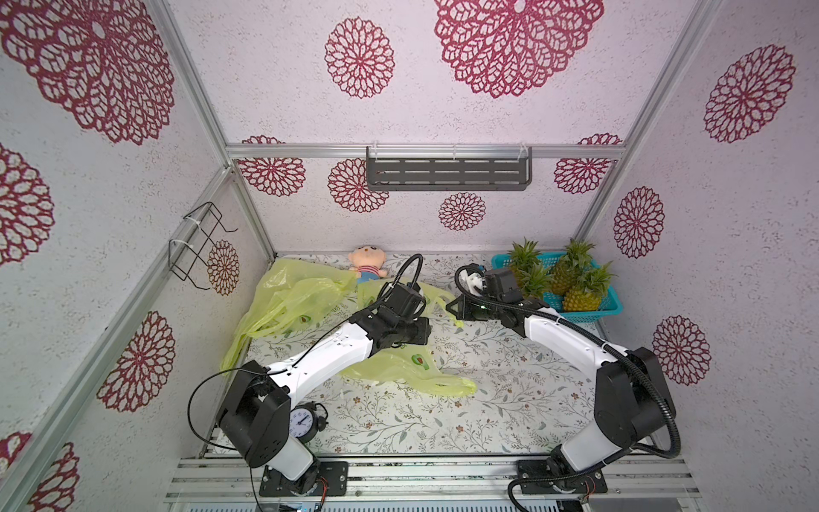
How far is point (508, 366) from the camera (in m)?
0.945
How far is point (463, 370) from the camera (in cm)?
94.1
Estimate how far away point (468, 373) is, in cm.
93.1
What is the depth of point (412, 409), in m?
0.867
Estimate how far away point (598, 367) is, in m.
0.473
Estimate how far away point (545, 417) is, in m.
0.848
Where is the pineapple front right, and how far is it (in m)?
(587, 295), 0.952 m
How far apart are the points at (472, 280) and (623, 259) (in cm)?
54.6
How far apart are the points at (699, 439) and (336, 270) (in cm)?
105.1
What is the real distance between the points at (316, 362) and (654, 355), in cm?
51.3
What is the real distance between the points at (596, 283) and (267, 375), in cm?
88.8
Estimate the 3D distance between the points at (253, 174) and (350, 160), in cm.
31.9
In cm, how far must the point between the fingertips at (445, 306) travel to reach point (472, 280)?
11.1
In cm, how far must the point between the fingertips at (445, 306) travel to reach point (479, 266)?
14.5
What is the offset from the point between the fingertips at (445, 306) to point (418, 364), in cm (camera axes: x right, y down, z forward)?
-7.8, 14.8, -5.3
